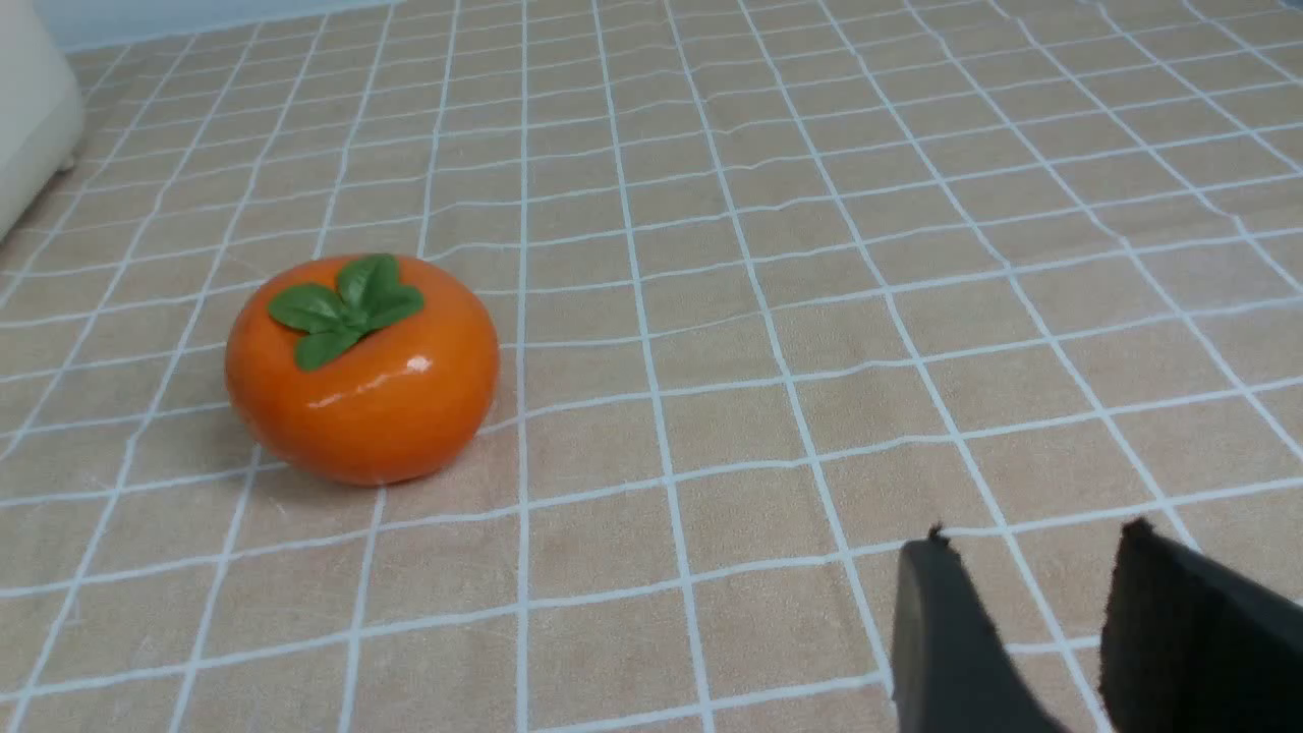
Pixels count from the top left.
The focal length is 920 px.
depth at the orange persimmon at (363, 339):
28.4 cm.
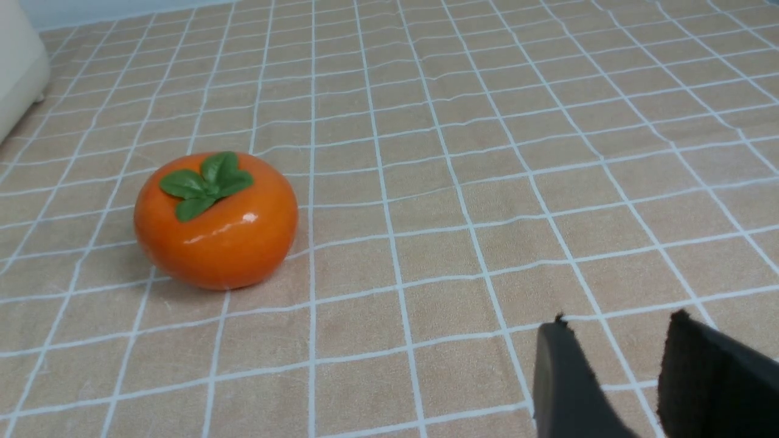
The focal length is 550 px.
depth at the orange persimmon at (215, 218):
27.6 cm.
